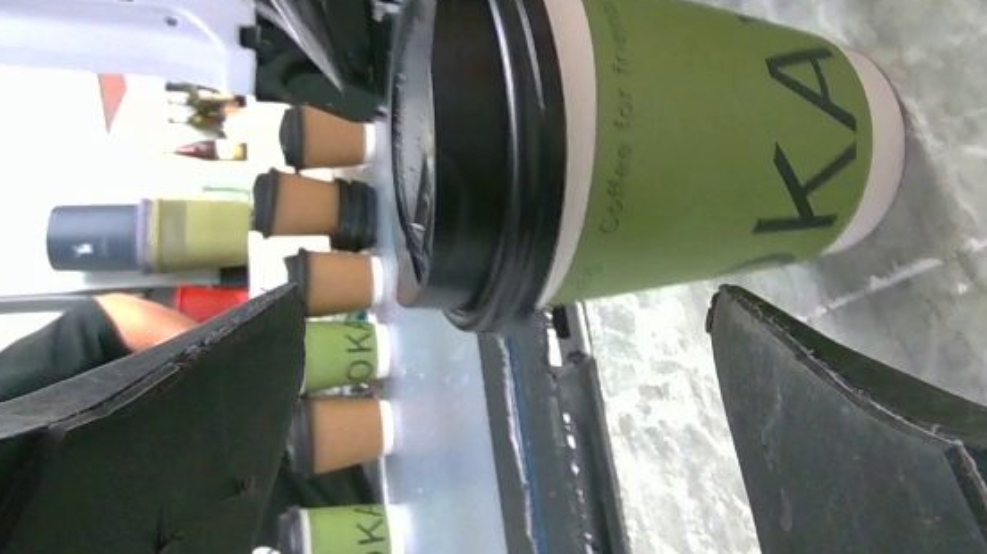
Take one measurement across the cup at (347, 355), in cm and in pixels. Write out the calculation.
Physical span ≈ 7.0 cm
Edges: (347, 320), (347, 385)
Span in pixels = 385 − 320 = 65 px
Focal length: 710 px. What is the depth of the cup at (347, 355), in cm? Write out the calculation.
Depth = focal length × physical span / span in pixels = 710 × 7.0 / 65 = 76.5 cm
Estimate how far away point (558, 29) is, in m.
0.134
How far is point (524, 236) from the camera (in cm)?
13.4
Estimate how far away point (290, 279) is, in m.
0.787
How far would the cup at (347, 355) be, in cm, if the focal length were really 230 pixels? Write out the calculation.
Depth = focal length × physical span / span in pixels = 230 × 7.0 / 65 = 24.8 cm
